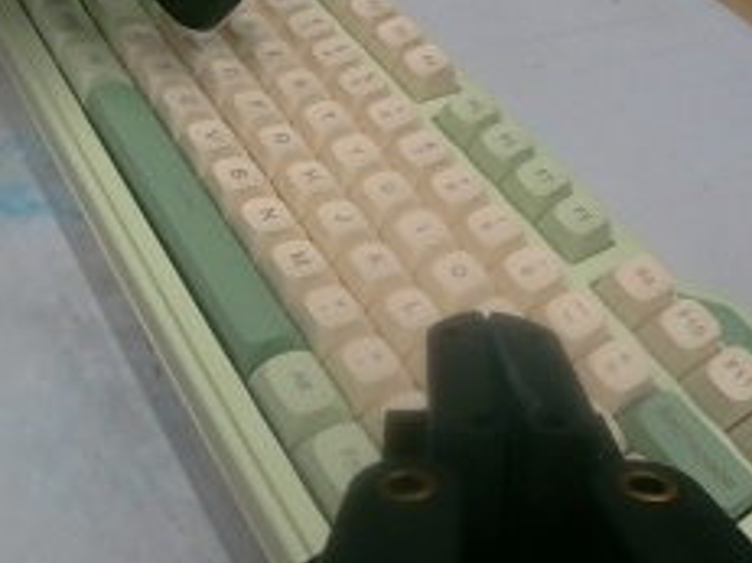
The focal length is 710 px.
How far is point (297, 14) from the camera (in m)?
0.26
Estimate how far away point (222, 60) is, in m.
0.24
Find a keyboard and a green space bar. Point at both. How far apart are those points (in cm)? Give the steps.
Keyboard: at (327, 200), depth ≈ 21.3 cm
Green space bar: at (255, 330), depth ≈ 17.9 cm
Gap in the image plane ≈ 4.2 cm
Depth gap = 21.3 - 17.9 = 3.4 cm
Straight-line distance = √(gap in the image plane² + depth gap²) = √(4.2² + 3.4²) = 5.4 cm
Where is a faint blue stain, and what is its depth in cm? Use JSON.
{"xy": [11, 193], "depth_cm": 22.7}
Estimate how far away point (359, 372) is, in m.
0.17
